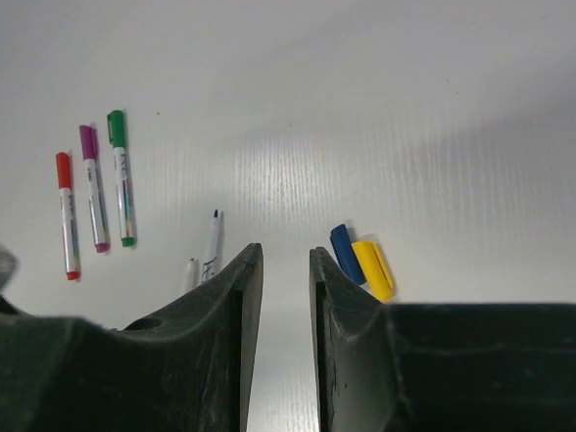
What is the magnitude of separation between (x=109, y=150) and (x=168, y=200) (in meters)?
0.105

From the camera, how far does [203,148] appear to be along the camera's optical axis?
0.339 metres

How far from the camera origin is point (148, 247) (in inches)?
14.08

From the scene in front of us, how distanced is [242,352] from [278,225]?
196mm

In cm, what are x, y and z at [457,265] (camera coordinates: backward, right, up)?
(-22.9, 10.3, -3.0)

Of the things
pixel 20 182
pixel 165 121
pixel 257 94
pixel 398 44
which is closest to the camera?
pixel 398 44

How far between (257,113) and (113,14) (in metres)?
0.248

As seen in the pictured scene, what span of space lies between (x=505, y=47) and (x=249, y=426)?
311 mm

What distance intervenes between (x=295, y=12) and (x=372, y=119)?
0.391 feet

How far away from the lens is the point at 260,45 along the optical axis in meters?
0.321

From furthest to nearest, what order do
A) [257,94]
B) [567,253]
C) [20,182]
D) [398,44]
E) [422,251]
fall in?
[20,182] → [257,94] → [398,44] → [422,251] → [567,253]

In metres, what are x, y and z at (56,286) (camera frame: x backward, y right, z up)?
(-0.417, -0.247, -0.075)

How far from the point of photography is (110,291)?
0.376 m

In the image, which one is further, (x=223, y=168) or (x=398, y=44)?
(x=223, y=168)

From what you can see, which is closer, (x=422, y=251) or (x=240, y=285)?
(x=240, y=285)

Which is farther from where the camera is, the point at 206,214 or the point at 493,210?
the point at 206,214

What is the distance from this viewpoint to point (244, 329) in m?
0.101

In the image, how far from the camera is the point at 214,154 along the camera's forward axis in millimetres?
332

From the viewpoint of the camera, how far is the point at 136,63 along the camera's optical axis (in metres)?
0.397

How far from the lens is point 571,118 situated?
208 mm

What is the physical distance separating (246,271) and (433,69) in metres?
0.207

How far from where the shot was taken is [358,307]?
84mm

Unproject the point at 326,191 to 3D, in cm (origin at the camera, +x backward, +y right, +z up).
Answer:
(-27.7, 2.8, 1.8)
